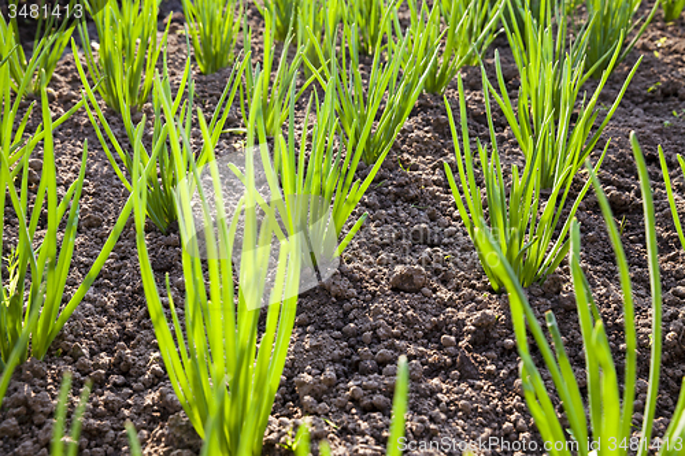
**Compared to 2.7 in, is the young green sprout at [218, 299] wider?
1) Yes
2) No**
1)

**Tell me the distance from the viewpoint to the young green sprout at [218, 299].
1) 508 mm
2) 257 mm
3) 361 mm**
1)

